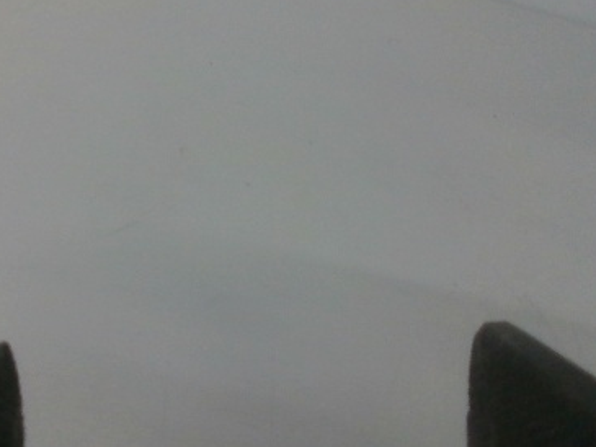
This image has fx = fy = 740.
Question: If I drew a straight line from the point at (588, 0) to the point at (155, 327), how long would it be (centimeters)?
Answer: The distance is about 50.9cm.

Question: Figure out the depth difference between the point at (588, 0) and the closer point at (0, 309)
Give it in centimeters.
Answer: Something like 36.6cm.

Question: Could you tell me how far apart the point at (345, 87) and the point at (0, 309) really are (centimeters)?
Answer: 25.6cm

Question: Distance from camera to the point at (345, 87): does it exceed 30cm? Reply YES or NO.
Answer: YES

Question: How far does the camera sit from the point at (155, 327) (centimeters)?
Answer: Somewhere near 27.7cm.

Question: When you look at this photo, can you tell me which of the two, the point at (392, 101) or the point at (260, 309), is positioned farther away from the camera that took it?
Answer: My answer is the point at (392, 101).

